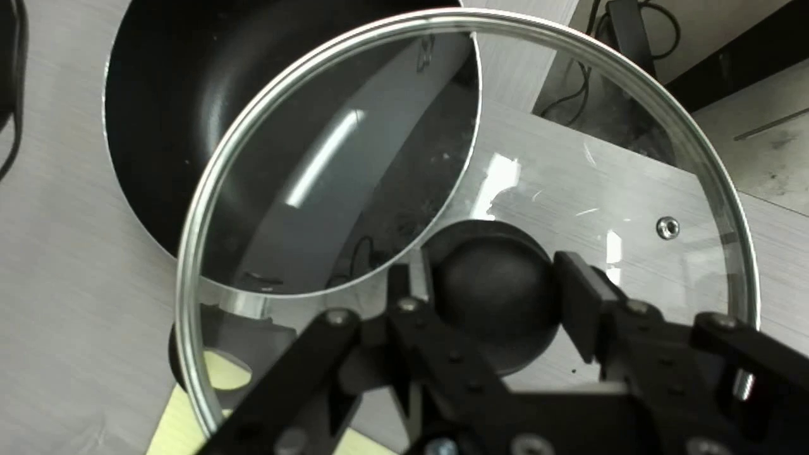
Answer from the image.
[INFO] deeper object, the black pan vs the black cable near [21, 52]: The black cable
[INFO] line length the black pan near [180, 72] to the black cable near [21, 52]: 206 mm
